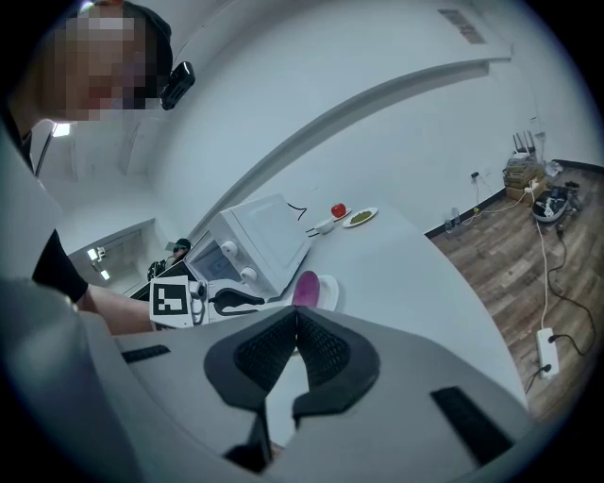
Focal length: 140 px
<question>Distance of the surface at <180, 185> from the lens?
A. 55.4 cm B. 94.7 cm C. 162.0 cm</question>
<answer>C</answer>
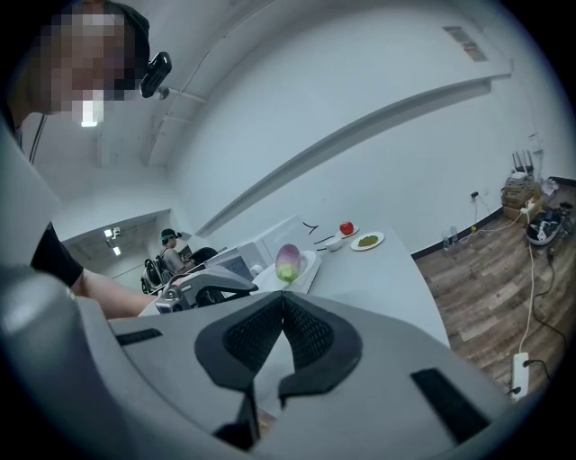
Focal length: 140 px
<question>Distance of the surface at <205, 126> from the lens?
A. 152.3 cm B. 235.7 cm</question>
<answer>A</answer>
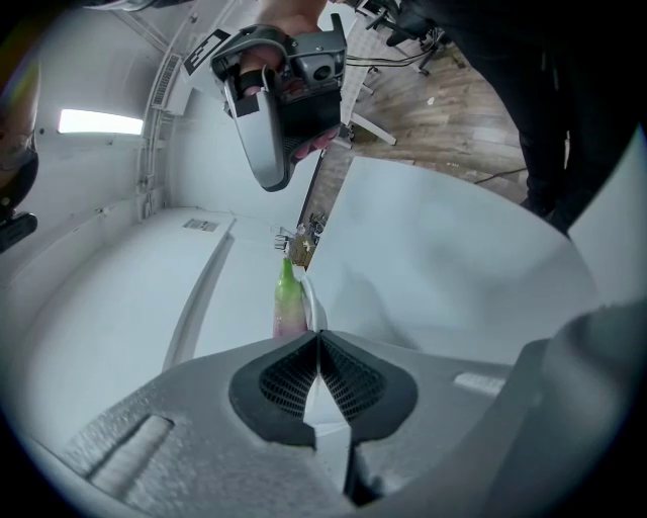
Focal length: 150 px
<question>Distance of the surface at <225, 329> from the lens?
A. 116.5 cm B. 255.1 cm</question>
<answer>A</answer>
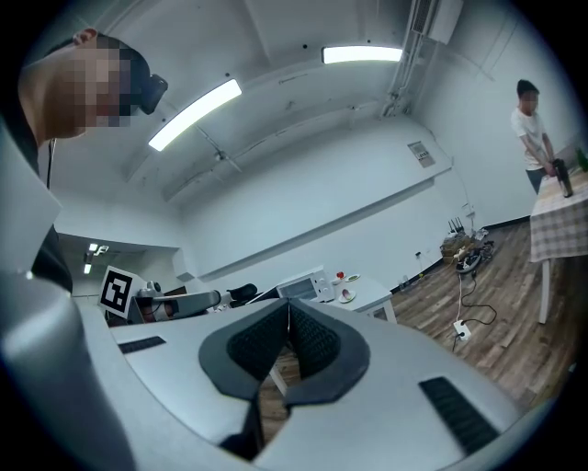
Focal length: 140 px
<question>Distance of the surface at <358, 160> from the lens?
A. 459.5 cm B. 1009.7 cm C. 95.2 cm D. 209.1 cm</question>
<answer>D</answer>
